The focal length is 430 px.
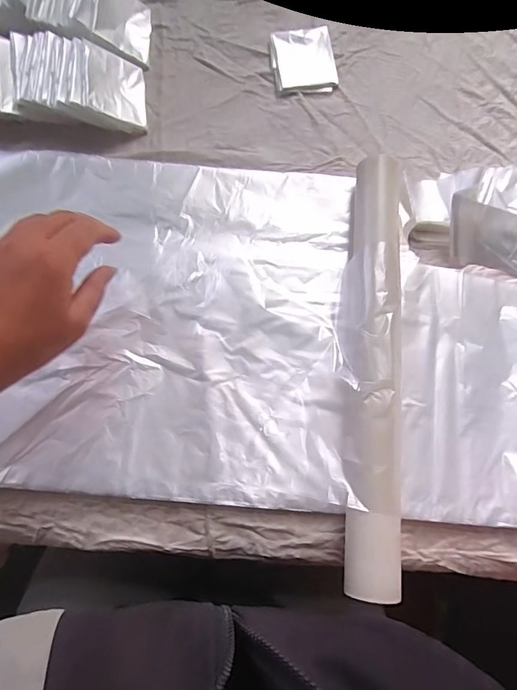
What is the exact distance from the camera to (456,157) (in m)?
0.449

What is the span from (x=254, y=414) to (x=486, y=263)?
0.864 feet

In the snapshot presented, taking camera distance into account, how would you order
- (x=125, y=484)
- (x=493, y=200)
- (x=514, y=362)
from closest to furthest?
(x=125, y=484), (x=514, y=362), (x=493, y=200)

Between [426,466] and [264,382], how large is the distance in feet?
0.485

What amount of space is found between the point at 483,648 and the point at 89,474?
427 millimetres

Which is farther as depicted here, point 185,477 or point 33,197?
point 33,197

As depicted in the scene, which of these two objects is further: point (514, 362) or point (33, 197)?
point (33, 197)

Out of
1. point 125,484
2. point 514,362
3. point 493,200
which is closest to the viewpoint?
point 125,484

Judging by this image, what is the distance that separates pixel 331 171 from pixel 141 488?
0.350 meters

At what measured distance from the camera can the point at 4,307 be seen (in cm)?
24.6

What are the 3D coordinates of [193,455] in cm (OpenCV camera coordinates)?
(-5.2, 8.9, 34.8)

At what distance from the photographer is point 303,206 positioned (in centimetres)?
42.2

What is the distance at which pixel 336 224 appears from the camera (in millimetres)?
419

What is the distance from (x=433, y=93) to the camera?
477 mm

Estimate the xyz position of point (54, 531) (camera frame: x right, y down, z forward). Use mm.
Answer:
(-162, 147, 342)

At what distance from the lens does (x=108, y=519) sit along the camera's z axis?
1.125 ft

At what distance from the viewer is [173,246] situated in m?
0.402

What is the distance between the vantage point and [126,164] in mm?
430

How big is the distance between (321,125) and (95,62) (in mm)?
238

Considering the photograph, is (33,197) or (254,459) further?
(33,197)

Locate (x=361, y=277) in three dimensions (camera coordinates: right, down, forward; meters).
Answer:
(0.088, -0.058, 0.369)

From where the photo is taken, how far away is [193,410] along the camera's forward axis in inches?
14.17

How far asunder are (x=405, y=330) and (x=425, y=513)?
0.496 ft
